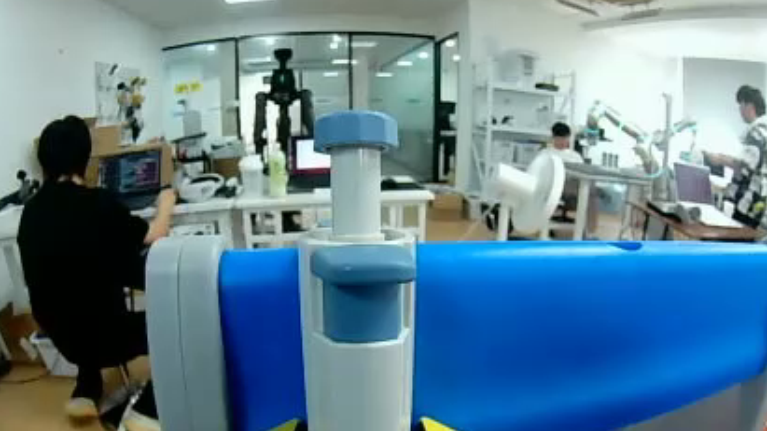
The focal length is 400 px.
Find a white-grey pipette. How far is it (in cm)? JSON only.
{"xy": [359, 370], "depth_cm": 7.6}
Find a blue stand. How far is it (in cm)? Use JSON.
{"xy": [560, 340], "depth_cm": 10.9}
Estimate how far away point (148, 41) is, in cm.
399.6
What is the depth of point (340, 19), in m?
4.710
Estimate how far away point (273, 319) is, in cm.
10.2
